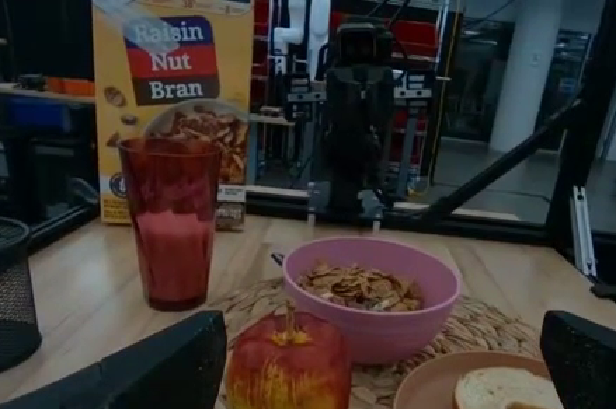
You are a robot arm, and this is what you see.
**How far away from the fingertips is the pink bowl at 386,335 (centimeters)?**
22.7

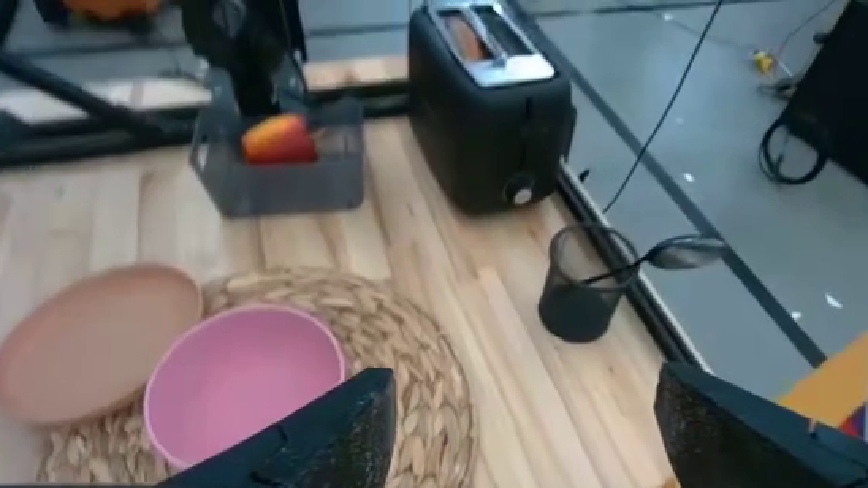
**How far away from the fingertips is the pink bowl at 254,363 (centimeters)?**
41.9

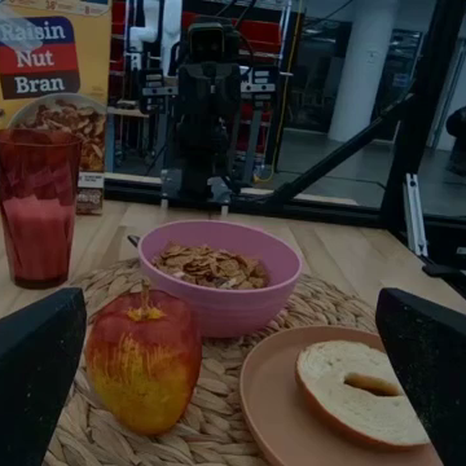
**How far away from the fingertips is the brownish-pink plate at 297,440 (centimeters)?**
22.0

